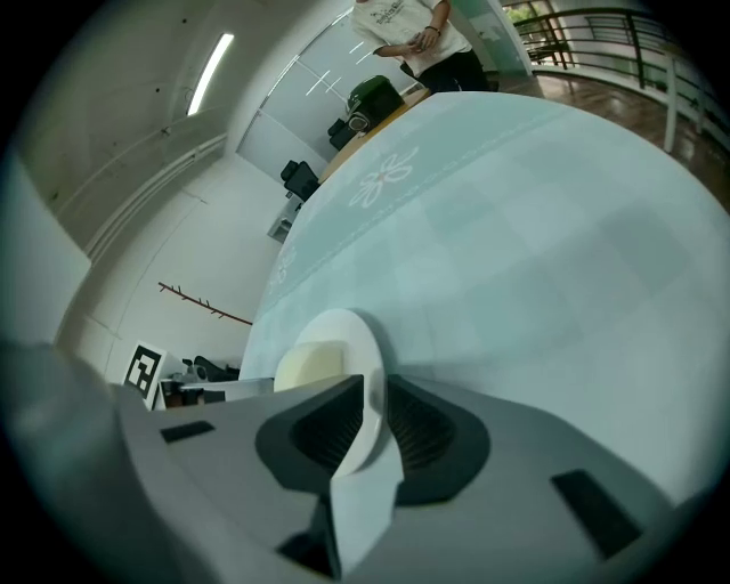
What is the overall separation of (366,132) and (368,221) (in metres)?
1.069

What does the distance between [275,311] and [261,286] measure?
2562 mm

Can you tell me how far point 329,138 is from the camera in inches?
93.92

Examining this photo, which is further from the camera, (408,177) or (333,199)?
(333,199)

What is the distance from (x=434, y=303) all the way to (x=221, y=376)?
7.069ft

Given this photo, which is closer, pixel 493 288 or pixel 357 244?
pixel 493 288

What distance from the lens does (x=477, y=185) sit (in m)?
0.125

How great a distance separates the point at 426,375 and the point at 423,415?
0.029 m

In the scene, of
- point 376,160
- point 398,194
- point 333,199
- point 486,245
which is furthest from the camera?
point 333,199

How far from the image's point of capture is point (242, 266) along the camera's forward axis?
2.280 meters

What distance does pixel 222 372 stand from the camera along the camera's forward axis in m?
1.367

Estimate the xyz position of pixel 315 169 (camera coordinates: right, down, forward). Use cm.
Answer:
(-103.0, -235.8, 285.9)

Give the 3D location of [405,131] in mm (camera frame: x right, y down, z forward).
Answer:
(90, -386, 325)

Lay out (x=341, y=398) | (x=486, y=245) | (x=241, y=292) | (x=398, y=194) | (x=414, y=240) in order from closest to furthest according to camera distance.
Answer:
(x=341, y=398)
(x=486, y=245)
(x=414, y=240)
(x=398, y=194)
(x=241, y=292)

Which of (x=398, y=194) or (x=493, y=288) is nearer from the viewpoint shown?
(x=493, y=288)

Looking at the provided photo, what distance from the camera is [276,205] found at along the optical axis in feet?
9.862

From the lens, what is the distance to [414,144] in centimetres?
25.3

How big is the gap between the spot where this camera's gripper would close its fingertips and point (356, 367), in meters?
0.028

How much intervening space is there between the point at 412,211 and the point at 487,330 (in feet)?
0.462

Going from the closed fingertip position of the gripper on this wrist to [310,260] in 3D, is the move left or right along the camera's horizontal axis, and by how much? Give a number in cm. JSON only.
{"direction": "left", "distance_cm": 10.4}

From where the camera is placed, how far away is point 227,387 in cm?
12.4

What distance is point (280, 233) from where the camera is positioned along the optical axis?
2.848m

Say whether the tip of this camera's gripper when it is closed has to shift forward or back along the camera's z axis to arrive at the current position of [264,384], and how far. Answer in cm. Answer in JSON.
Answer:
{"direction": "forward", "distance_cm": 3.8}

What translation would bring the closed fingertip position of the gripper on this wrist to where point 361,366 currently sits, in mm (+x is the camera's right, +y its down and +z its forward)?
(1, 8, 23)

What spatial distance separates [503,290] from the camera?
84 millimetres

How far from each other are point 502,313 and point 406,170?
0.242 metres

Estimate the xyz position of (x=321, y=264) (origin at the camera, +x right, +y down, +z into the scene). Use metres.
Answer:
(-0.078, -0.044, 0.277)
